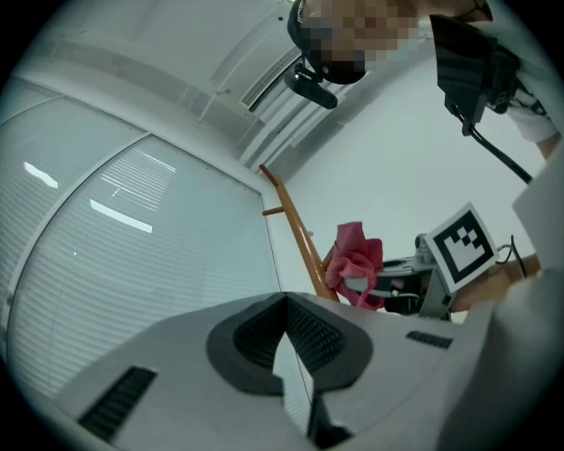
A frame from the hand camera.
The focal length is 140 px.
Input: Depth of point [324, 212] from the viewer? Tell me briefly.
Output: From the lens, point [324, 212] is about 105.9 centimeters away.
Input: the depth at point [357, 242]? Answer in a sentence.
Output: From where the picture was taken, point [357, 242] is about 17.0 centimeters away.
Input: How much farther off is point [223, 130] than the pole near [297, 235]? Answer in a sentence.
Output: The front-to-back separation from the pole near [297, 235] back to point [223, 130] is 135.3 centimeters.
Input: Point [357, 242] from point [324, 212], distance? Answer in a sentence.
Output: In the real scene, point [357, 242] and point [324, 212] are separated by 92.8 centimeters, point to point.
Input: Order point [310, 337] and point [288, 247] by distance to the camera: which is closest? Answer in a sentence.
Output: Out of point [310, 337] and point [288, 247], closest to the camera is point [310, 337].
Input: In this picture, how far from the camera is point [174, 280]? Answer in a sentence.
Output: As far as I can tell, point [174, 280] is 40.3 centimeters from the camera.
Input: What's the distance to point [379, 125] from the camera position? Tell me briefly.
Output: Point [379, 125] is at a depth of 92.9 centimeters.
